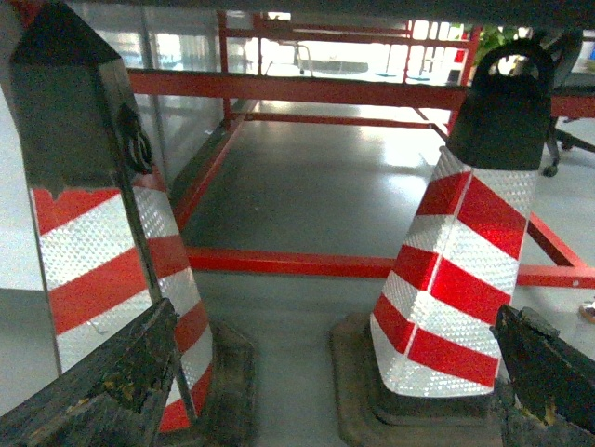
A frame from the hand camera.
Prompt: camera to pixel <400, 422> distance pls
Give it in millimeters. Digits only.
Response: 671

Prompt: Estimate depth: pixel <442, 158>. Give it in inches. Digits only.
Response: 22.5

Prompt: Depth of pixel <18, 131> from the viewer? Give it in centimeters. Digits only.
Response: 38.3

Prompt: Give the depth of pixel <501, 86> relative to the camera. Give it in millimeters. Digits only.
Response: 472

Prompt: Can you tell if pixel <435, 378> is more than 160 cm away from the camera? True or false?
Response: false

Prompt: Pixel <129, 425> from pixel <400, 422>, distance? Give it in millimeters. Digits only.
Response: 698

